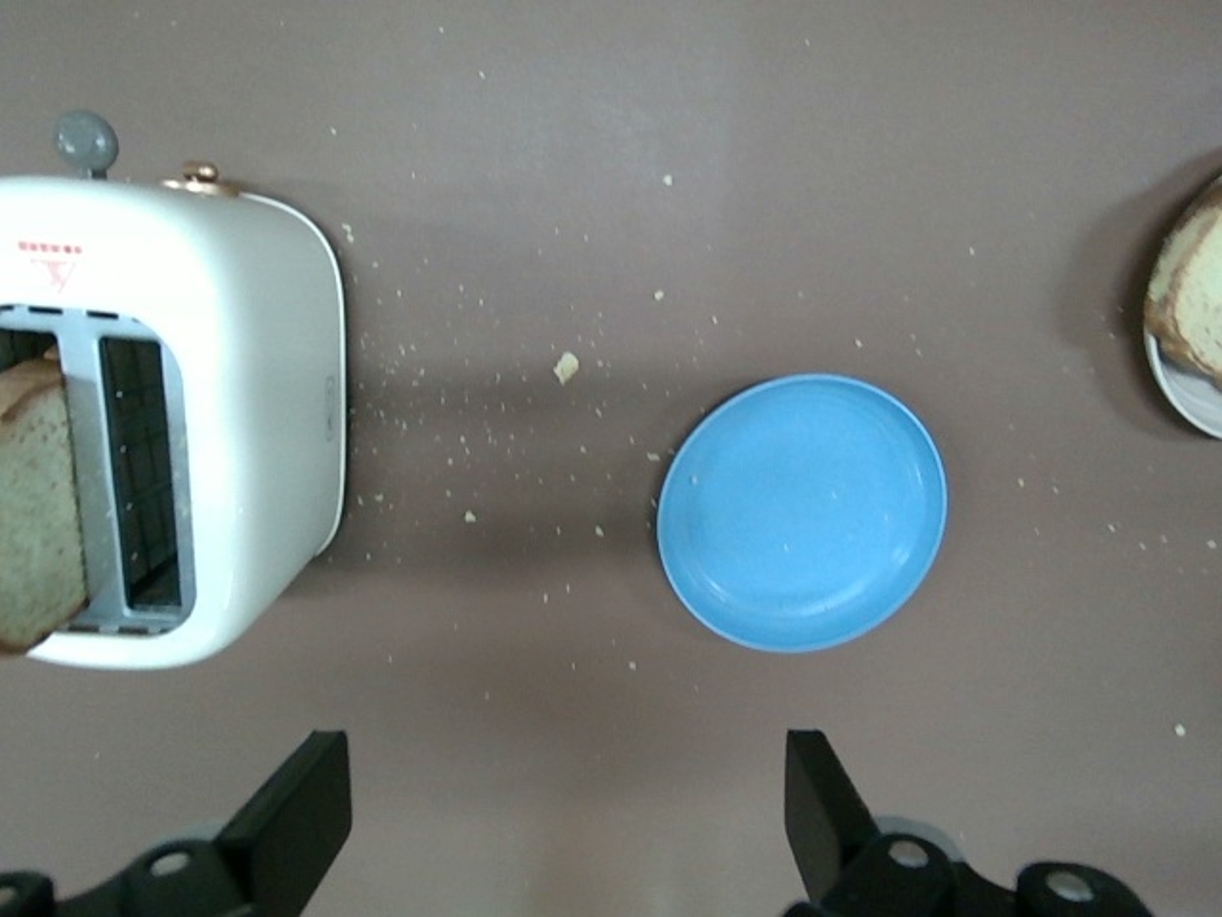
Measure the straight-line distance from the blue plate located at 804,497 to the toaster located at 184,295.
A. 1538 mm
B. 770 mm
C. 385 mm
C

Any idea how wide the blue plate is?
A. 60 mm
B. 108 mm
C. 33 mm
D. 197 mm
D

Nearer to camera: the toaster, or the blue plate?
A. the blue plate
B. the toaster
B

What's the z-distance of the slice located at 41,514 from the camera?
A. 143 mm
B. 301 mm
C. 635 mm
B

